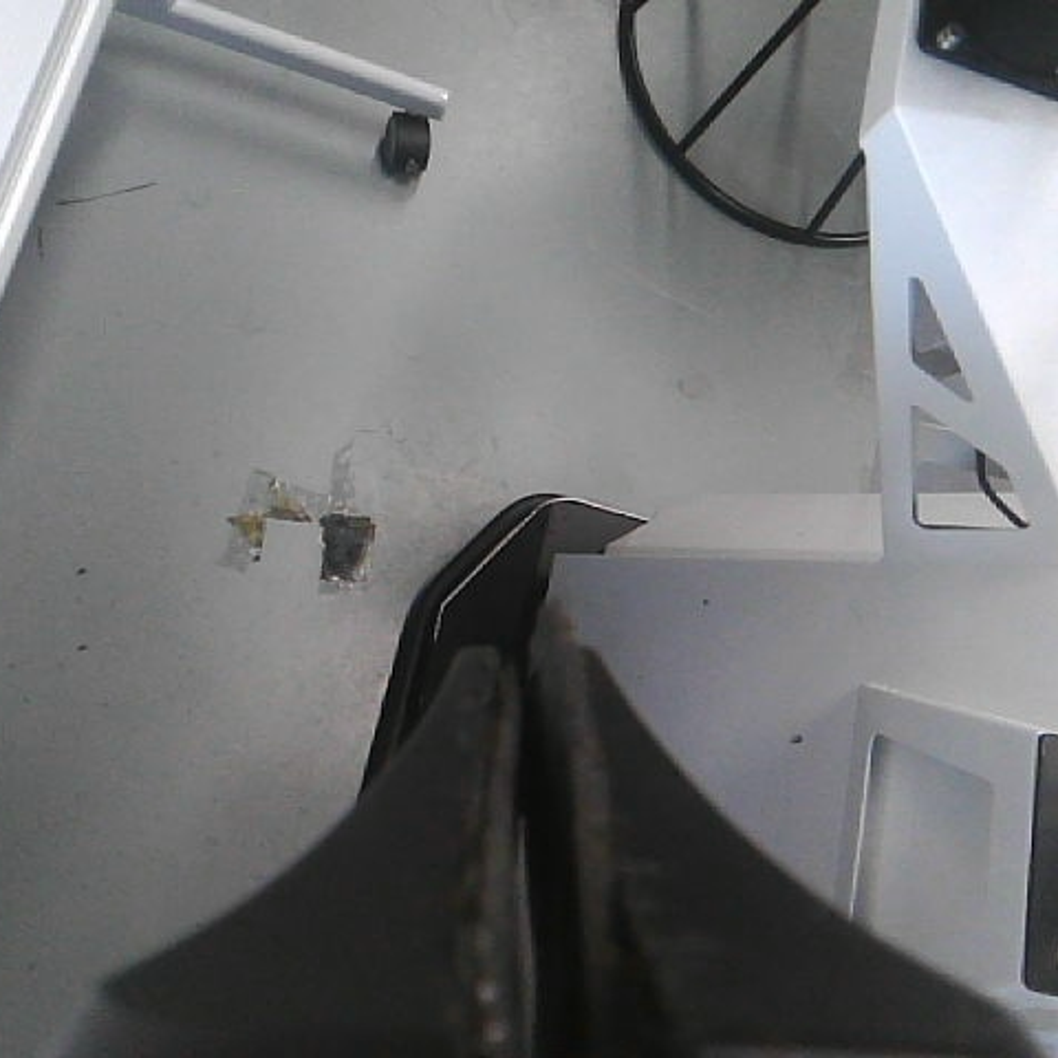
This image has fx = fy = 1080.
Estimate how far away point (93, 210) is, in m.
1.048
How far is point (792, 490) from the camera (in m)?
1.166
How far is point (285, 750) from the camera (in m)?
0.974
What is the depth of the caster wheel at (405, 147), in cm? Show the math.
Real size ≈ 6.4 cm
Edges: (405, 113), (405, 177)
Size in the image = 177 - 113 = 64 px
Distance = focal length · real size / size in the image = 1080 · 6.4 / 64 = 108.0 cm
